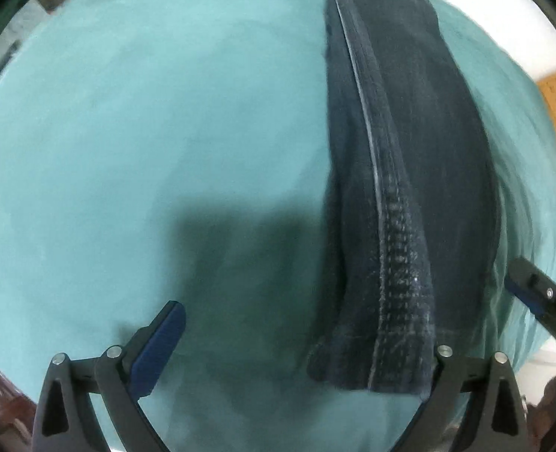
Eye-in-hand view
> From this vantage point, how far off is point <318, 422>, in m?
0.116 m.
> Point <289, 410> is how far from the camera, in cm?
11.4 cm.
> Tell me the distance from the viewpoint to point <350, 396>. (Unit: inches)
4.9 in.
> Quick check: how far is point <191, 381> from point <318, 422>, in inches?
3.6 in.
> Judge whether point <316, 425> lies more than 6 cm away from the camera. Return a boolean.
True
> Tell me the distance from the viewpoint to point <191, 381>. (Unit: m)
0.105 m.
